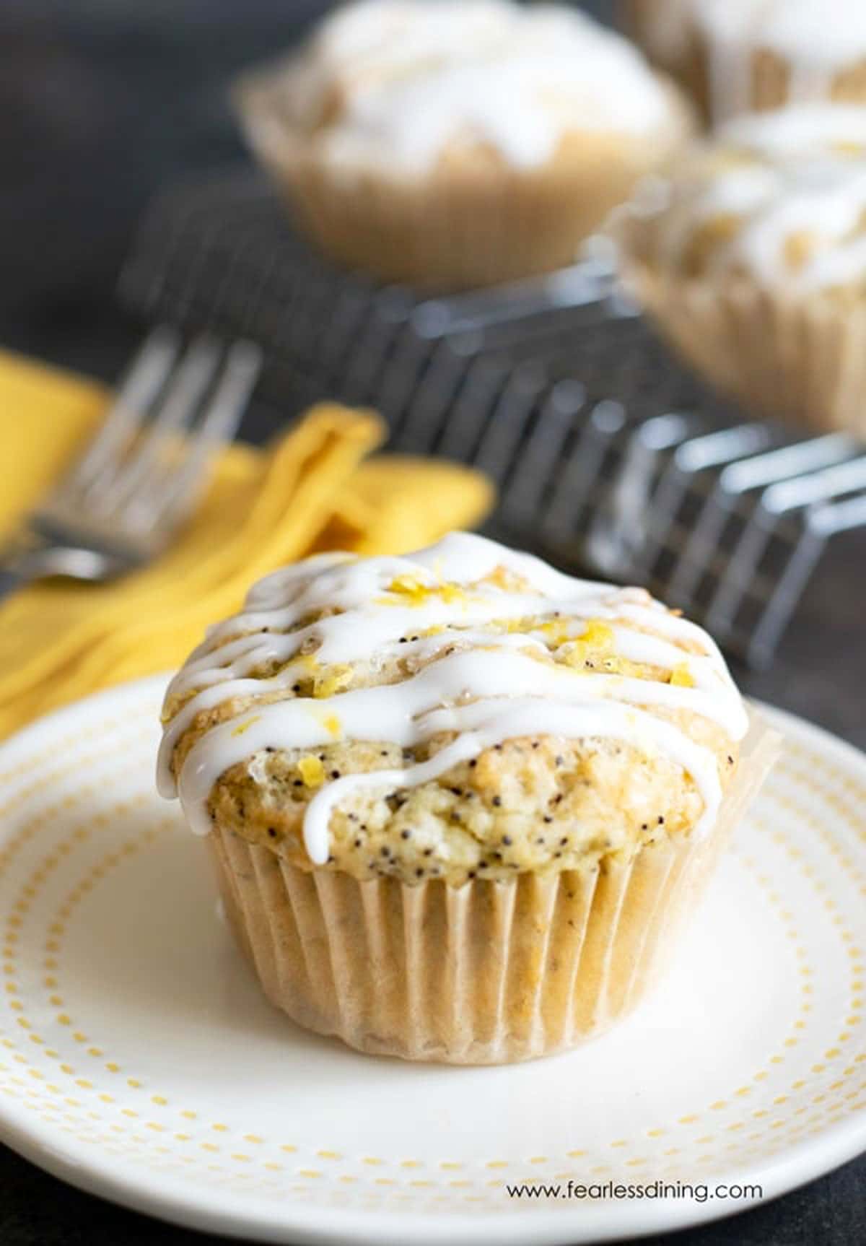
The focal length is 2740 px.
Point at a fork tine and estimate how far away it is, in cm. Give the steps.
Position in the image: (200, 446)
Edges: (147, 531), (257, 346)
Size in pixels = sqrt((257 - 147)^2 + (531 - 346)^2) = 215 px
Physical size ≈ 4.1 cm
Distance from the camera = focal length * physical size / size in pixels = 2740 * 4.1 / 215 = 52.3 cm
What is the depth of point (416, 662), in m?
0.351
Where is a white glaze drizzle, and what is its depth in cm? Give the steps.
Position in the image: (437, 673)
Edges: (173, 683), (722, 658)
Size in pixels = sqrt((722 - 173)^2 + (683 - 658)^2) = 550 px
Physical size ≈ 7.0 cm
Distance from the camera = focal length * physical size / size in pixels = 2740 * 7.0 / 550 = 34.9 cm
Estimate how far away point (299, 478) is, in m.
0.489
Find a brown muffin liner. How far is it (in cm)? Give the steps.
Position in the image: (473, 940)
Edges: (253, 966), (697, 901)
Size in pixels = sqrt((697 - 253)^2 + (966 - 901)^2) = 449 px
Physical size ≈ 5.7 cm
Distance from the camera = focal length * physical size / size in pixels = 2740 * 5.7 / 449 = 34.8 cm
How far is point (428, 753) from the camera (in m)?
0.337
